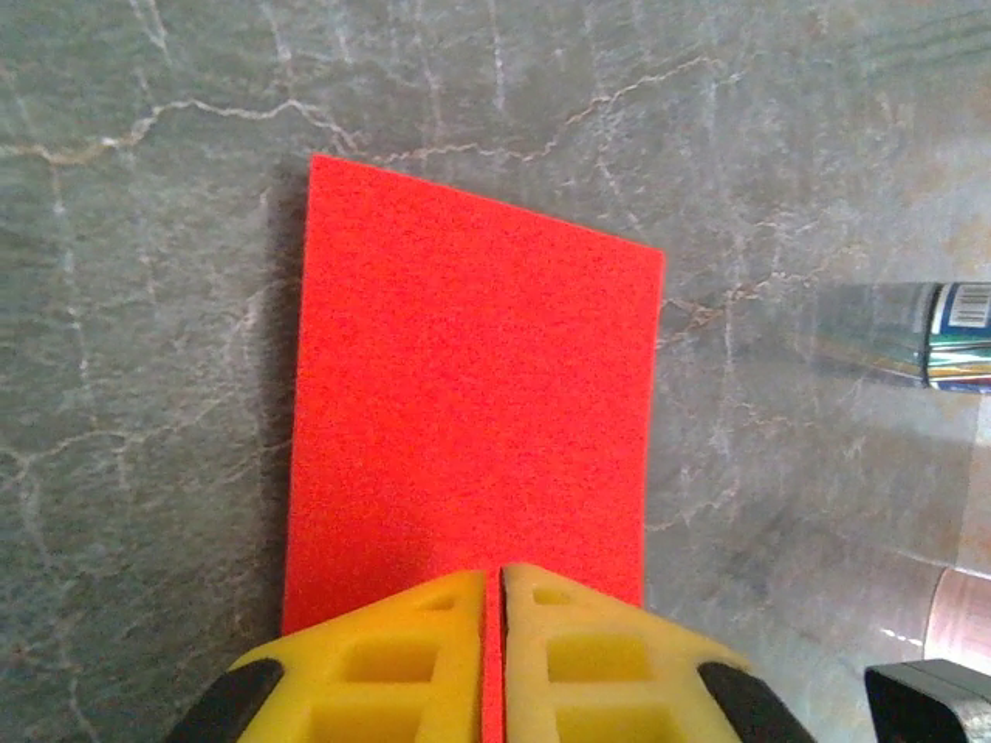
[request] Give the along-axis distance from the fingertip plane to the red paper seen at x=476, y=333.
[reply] about 27 mm
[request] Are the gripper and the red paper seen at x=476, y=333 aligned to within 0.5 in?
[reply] nope
